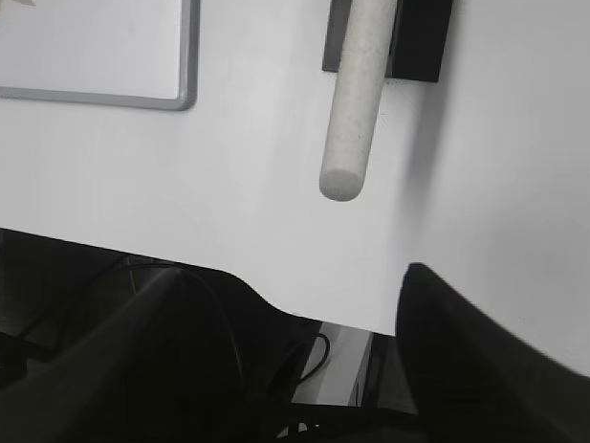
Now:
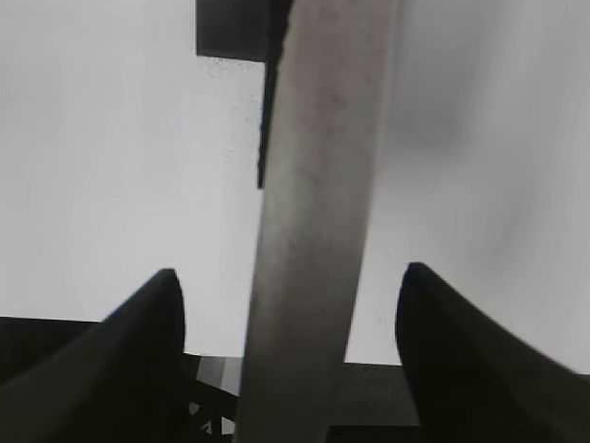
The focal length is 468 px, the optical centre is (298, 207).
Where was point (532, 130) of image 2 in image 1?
[554, 126]
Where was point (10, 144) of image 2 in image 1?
[204, 126]
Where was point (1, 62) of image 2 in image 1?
[212, 75]
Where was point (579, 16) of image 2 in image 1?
[575, 43]
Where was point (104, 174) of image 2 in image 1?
[253, 149]
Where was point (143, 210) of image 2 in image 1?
[273, 177]
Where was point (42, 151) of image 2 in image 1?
[220, 132]
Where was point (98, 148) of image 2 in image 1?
[253, 131]
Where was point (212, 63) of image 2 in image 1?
[330, 76]
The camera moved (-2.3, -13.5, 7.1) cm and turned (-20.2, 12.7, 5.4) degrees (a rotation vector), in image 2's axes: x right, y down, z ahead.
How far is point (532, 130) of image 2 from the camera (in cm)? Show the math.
In image 1: (554, 126)
Lens distortion: small
With the camera's turn undone = (554, 126) rotated by (20.2, -12.7, -5.4) degrees = (439, -68)
Disparity in y = -68 - 130 = -198 px
Pixels from centre = -68 - 207 = -275 px
Depth = (focal length * move down - pixels from centre * move ahead) / disparity = (468 * (-13.5) - (-275) * 7.1) / (-198) = (-6318 - (-1952.5)) / (-198) = -4365.5 / (-198) = 22.0 cm
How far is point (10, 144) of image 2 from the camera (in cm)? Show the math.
In image 1: (204, 126)
Lens distortion: small
With the camera's turn undone = (204, 126) rotated by (20.2, -12.7, -5.4) degrees = (47, -62)
Disparity in y = -62 - 144 = -206 px
Pixels from centre = -62 - 207 = -269 px
Depth = (focal length * move down - pixels from centre * move ahead) / disparity = (468 * (-13.5) - (-269) * 7.1) / (-206) = (-6318 - (-1909.9)) / (-206) = -4408.1 / (-206) = 21.4 cm
